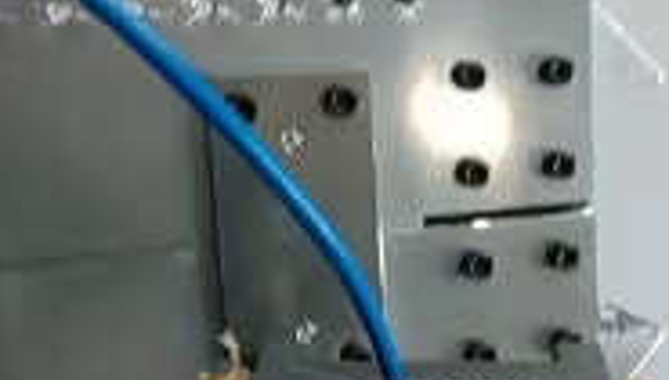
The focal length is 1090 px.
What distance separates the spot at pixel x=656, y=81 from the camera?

Maybe 37.6 centimetres.

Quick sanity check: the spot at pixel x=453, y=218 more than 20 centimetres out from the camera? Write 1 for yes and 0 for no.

1

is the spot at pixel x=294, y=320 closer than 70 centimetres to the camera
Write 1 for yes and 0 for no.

1

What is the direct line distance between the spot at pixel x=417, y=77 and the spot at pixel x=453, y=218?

I'd say 4.6 centimetres.

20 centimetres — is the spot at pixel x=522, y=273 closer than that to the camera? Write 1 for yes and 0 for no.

0

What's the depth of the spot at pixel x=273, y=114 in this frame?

Close to 32.8 centimetres.

